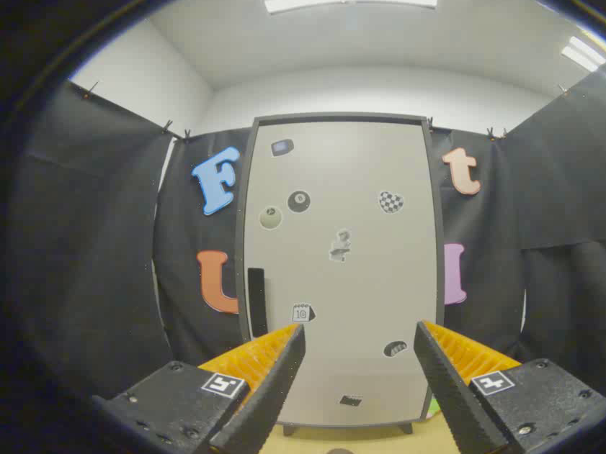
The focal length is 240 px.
**Is the dark handle near [256, 301] at less than 740 mm from the camera?**
yes

**If I'm looking through this camera, how far away is the spot at [457, 268] in mm?**
882

**does the spot at [243, 96] sit closer to the lens than the spot at [315, 100] does**
no

**what depth is the spot at [484, 327] at
[mm]**
789

**Tell me: the spot at [287, 293] or the spot at [524, 338], which is nearer the camera?**
spot at [287, 293]

**Guess how far the spot at [464, 256] is from the lens. [mm]**
890

